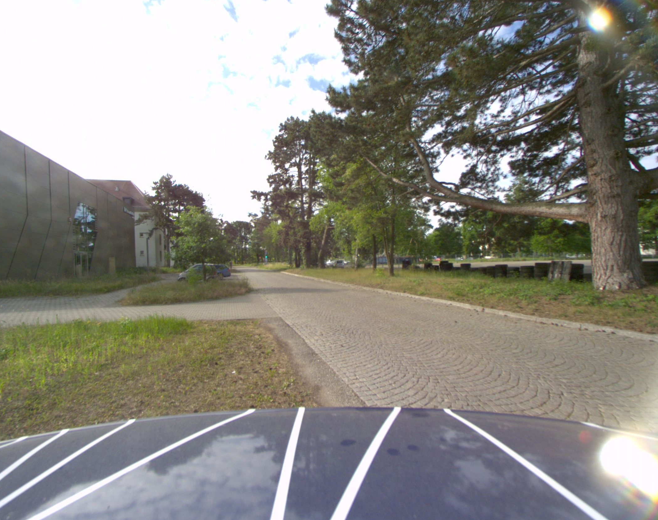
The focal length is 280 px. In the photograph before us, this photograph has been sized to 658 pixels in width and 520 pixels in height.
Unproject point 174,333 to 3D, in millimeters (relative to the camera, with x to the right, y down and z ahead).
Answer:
(-3556, 1679, 6115)

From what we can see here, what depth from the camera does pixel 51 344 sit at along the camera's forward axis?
4.95 metres

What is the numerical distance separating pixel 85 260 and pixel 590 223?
35542mm

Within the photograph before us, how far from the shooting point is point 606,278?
836 centimetres

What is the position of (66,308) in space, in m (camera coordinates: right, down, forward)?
(-10.00, 1.84, 9.75)

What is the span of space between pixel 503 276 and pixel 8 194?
31243 millimetres

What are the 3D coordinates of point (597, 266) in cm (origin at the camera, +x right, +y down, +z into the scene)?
(733, 21, 860)

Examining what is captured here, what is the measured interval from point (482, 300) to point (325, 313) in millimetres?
5151

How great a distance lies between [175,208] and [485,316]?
49.4 meters

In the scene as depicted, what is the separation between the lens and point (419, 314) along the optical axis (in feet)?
28.0

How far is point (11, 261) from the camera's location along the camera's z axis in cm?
1653

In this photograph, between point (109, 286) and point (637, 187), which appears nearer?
point (637, 187)

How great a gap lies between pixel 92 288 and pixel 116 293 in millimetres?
1123

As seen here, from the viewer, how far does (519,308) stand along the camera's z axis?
839cm

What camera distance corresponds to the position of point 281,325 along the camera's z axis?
736cm

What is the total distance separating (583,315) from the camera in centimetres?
692

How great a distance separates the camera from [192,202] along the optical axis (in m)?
56.6

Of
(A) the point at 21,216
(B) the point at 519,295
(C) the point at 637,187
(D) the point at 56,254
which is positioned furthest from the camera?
(D) the point at 56,254

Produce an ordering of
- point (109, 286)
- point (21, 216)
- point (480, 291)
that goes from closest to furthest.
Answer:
point (480, 291), point (109, 286), point (21, 216)

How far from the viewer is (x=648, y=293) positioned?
787cm

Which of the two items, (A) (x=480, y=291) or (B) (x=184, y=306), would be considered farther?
(A) (x=480, y=291)

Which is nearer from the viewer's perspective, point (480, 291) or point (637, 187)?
point (637, 187)

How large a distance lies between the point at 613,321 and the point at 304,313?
23.3 feet
